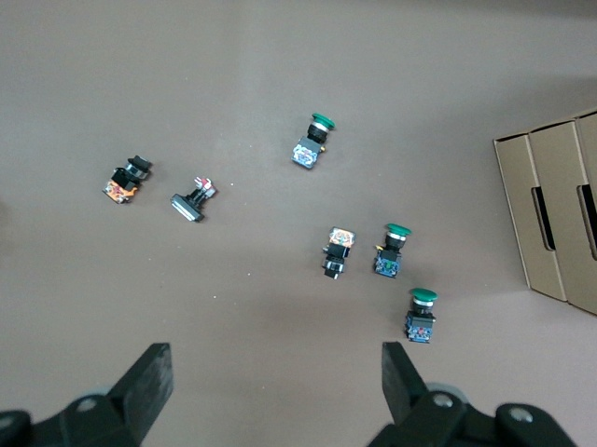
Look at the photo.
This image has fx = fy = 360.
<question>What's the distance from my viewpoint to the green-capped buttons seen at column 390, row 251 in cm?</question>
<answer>The z-distance from the camera to the green-capped buttons seen at column 390, row 251 is 55 centimeters.</answer>
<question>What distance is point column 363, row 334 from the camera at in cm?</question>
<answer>The depth of point column 363, row 334 is 58 centimeters.</answer>
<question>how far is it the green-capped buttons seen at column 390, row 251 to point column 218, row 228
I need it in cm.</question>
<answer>The green-capped buttons seen at column 390, row 251 and point column 218, row 228 are 27 centimeters apart.</answer>
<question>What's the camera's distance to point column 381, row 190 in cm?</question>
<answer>Measured from the camera, point column 381, row 190 is 56 centimeters away.</answer>
